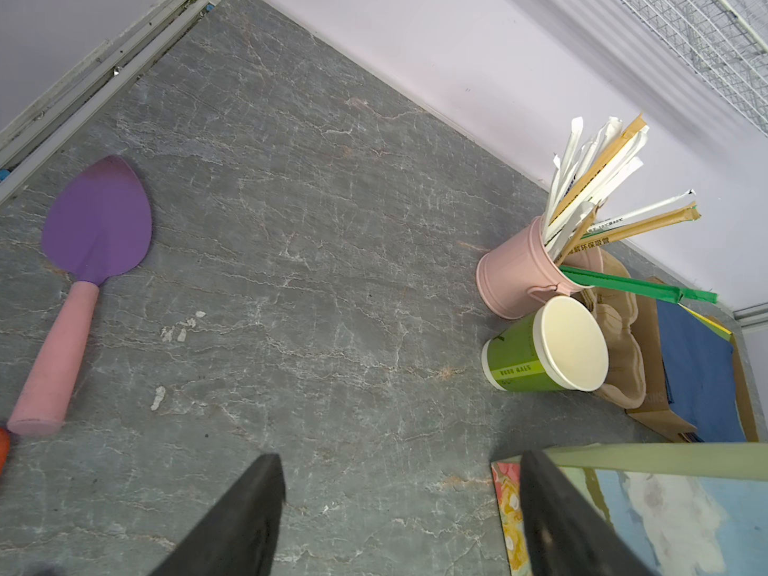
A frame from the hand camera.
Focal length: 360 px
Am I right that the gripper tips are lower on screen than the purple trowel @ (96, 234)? Yes.
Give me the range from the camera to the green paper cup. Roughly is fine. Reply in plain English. The range from the camera to the green paper cup is 33cm.
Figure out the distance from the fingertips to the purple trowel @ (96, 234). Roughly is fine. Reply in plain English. The distance from the fingertips to the purple trowel is 33cm.
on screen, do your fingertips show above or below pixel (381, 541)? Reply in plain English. The fingertips appear above pixel (381, 541) in the shot.
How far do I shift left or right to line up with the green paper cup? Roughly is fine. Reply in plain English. Laterally, the green paper cup lies away from the gripper tips by 15cm to the right.
